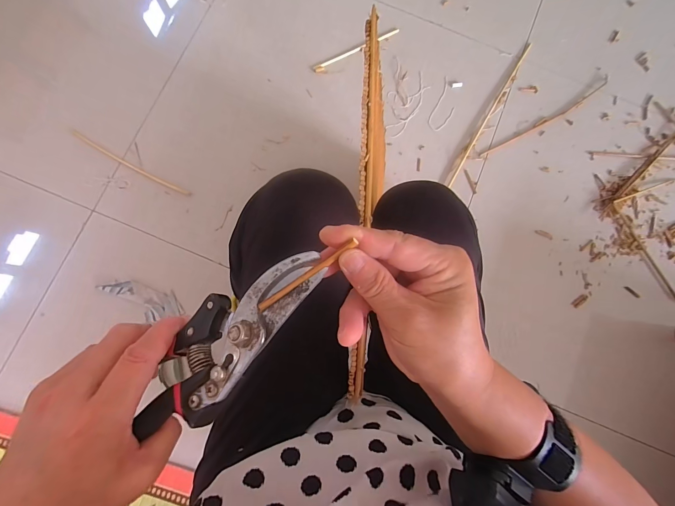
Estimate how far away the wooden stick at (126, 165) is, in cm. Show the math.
Opposite edges: (71, 133), (188, 195)
Physical span ≈ 31.6 cm
Apparent span = √((188 − 71)² + (195 − 133)²) = 132 px
Focal length ≈ 320 px
Distance from the camera = focal length × physical span / apparent span = 320 × 31.6 / 132 = 76.6 cm
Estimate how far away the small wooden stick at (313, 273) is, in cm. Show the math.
Opposite edges: (258, 310), (357, 241)
Physical span ≈ 7.0 cm
Apparent span = √((357 − 258)² + (310 − 241)²) = 121 px
Distance from the camera = focal length × physical span / apparent span = 320 × 7.0 / 121 = 18.5 cm
